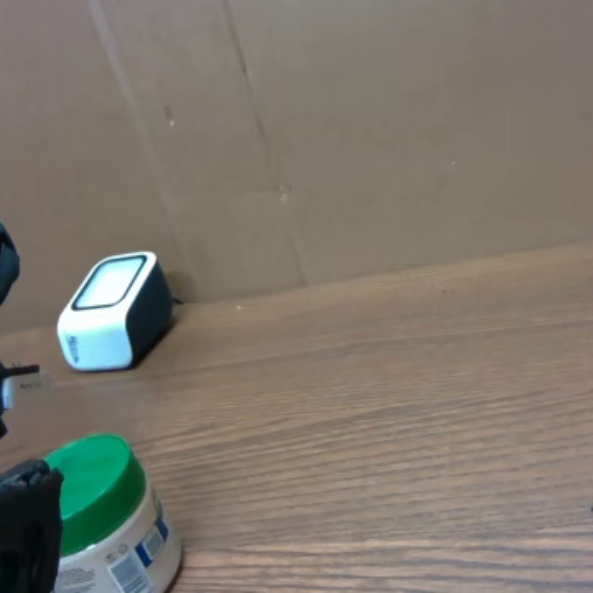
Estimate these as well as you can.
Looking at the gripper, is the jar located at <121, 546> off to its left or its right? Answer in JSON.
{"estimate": "left"}

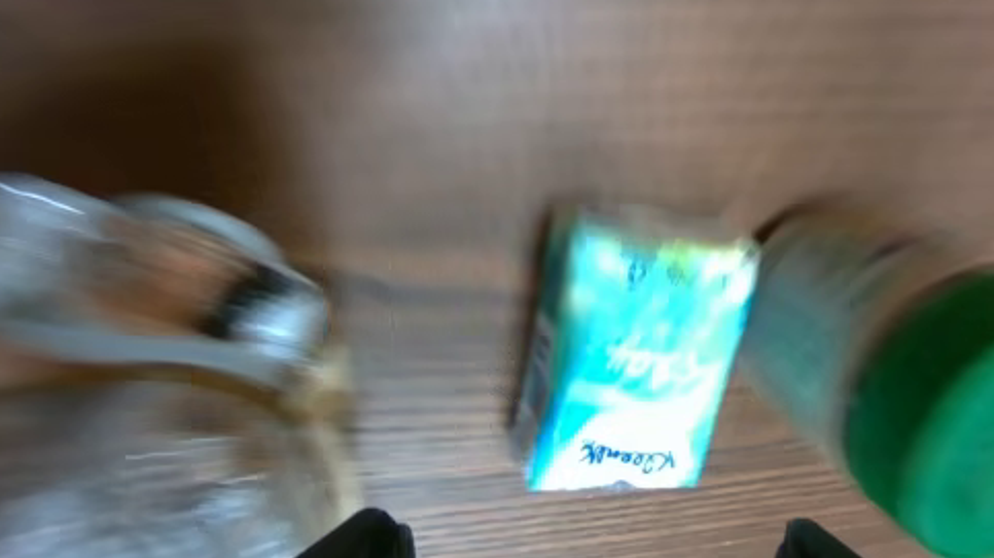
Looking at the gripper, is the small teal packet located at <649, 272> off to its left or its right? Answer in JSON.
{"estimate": "right"}

